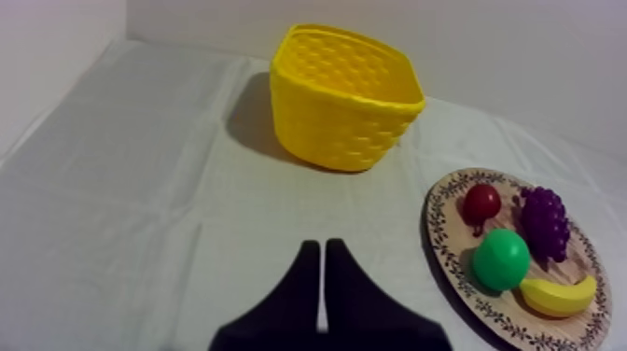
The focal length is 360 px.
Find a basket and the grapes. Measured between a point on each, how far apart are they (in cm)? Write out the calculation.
Basket: pixel (343, 95), depth ≈ 37.0 cm
Grapes: pixel (545, 221), depth ≈ 40.7 cm
Offset in the image plane ≈ 31.3 cm
Depth offset = 40.7 - 37.0 = 3.7 cm
Straight-line distance = √(offset in the image plane² + depth offset²) = √(31.3² + 3.7²) = 31.5 cm
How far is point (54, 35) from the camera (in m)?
0.381
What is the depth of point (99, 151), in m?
0.383
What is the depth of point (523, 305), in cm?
34.6
